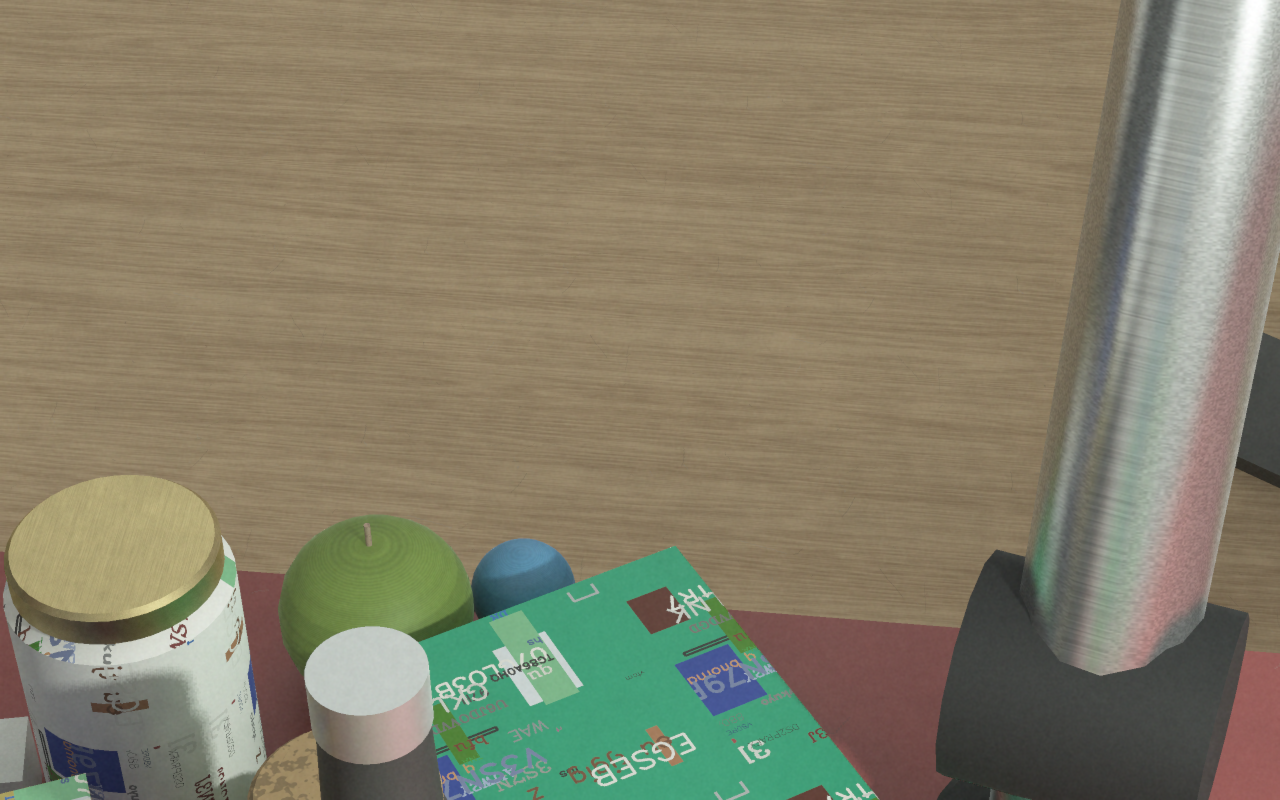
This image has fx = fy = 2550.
Can you tell if the point at x=595, y=795 is closer to the camera than the point at x=778, y=246?
A) Yes B) No
Answer:
A)
Can you tell if the point at x=908, y=167 is closer to the camera than the jar at x=134, y=642?
A) No B) Yes
Answer:
A)
Can you tell if the point at x=51, y=569 is closer to the camera than the point at x=411, y=664?
A) No B) Yes
Answer:
A)
Can you tell if the point at x=493, y=665 is closer to the camera than the point at x=916, y=53?
A) Yes B) No
Answer:
A)
